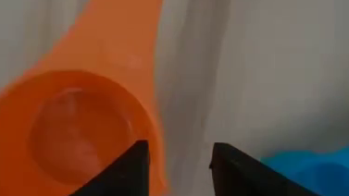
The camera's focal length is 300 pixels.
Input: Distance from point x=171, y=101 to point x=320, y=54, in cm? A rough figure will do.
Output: about 11 centimetres
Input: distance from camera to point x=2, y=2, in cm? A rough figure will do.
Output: about 17 centimetres
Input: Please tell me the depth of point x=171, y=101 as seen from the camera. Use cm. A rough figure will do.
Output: about 20 centimetres
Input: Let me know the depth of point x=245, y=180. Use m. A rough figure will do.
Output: about 0.08 metres
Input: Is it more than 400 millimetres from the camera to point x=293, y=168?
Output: no
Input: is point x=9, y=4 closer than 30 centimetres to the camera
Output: yes
